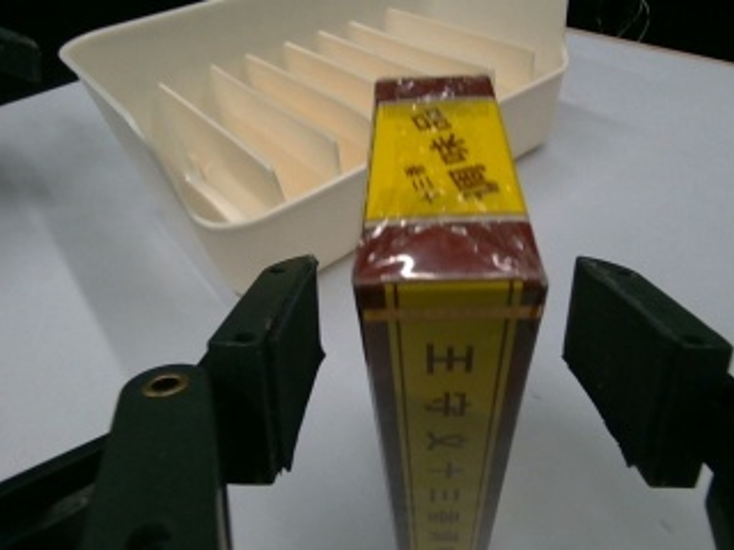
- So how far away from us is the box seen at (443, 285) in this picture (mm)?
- 58 mm
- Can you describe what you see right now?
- A shiny yellow and dark red box with Chinese writing stands between my dark gripper fingers on a pale table, with a cream slotted container behind it.
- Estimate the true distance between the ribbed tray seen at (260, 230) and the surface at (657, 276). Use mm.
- 173 mm
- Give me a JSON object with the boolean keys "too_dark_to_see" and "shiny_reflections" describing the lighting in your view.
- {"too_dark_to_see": false, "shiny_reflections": true}
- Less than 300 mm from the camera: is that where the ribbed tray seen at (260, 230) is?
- yes
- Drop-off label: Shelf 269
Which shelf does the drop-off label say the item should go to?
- Shelf 269
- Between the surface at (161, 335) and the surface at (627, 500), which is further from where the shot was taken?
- the surface at (161, 335)
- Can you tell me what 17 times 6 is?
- 102
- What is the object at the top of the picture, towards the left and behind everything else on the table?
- A cream tray with slots
